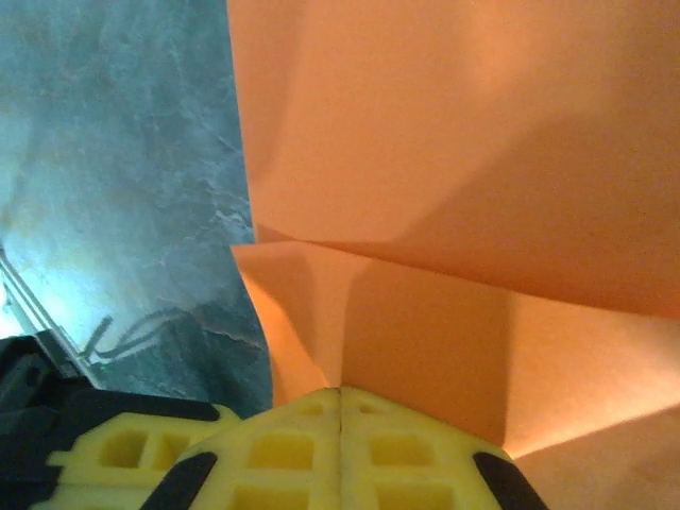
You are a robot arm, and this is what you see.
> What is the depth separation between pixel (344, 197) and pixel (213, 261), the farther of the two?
4.3 centimetres
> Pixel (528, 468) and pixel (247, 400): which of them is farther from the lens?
Pixel (247, 400)
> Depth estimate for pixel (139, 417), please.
11.2 centimetres
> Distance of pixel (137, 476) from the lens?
9.9 centimetres
